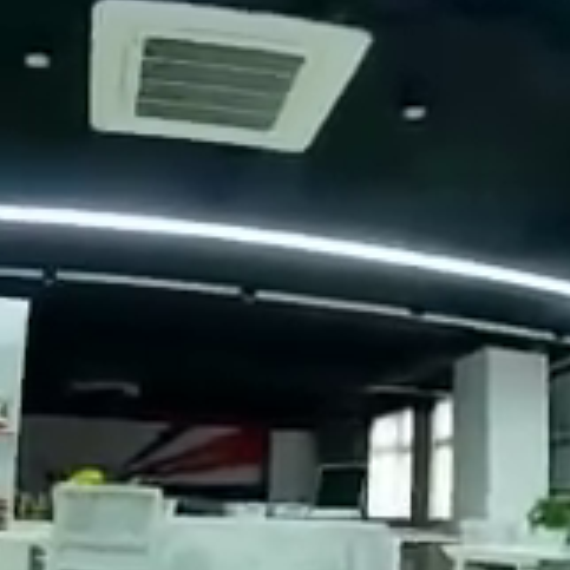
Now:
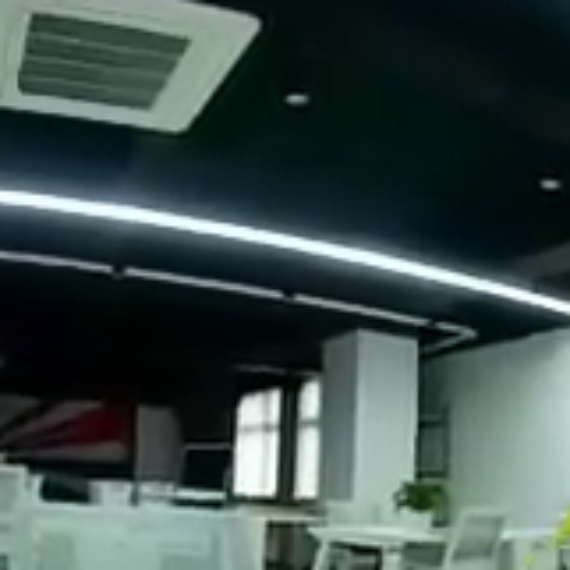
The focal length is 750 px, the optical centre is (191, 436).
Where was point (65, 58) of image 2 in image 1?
[181, 81]
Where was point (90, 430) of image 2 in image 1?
[224, 454]
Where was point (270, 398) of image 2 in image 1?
[403, 419]
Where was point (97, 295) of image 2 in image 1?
[226, 319]
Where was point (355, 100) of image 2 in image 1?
[471, 112]
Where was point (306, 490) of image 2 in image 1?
[441, 510]
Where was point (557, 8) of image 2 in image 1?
out of view
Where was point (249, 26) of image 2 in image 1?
[361, 41]
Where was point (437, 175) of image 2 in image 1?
[557, 184]
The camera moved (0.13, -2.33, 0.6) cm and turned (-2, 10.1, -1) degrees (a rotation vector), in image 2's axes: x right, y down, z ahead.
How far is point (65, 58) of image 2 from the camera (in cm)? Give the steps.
Match in image 1: (181, 81)
Lens distortion: too large to triangulate
Depth ≈ 248.2 cm
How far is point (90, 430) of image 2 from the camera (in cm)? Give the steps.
Match in image 1: (224, 454)
Lens distortion: small
With the camera's turn undone = (224, 454) rotated by (2, -10.1, 1) degrees = (91, 427)
Disparity in y = 427 − 430 = -3 px, too small to triangulate
Depth ≈ 545.0 cm
